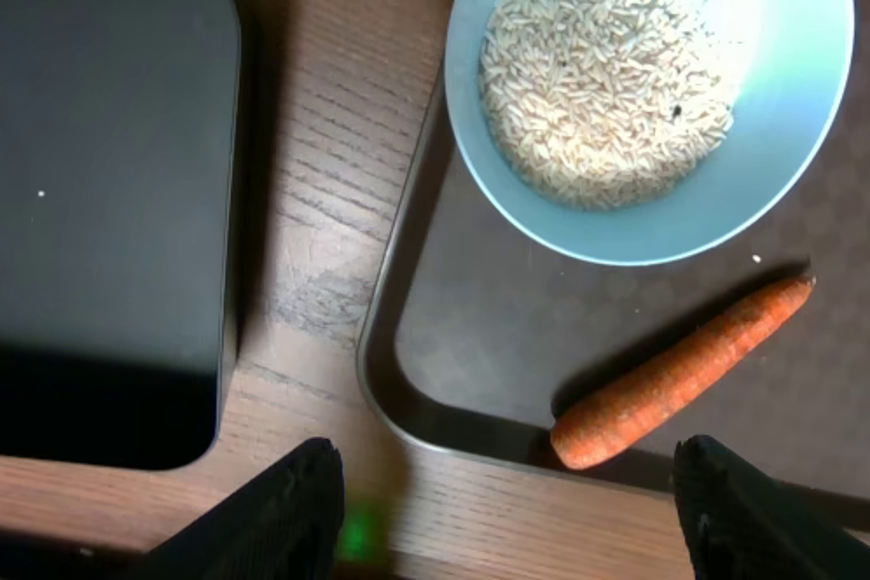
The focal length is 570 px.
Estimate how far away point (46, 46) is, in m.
0.19
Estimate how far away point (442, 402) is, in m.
0.26
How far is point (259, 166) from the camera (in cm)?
21.4
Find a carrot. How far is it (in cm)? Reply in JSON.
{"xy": [598, 428], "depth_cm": 24.3}
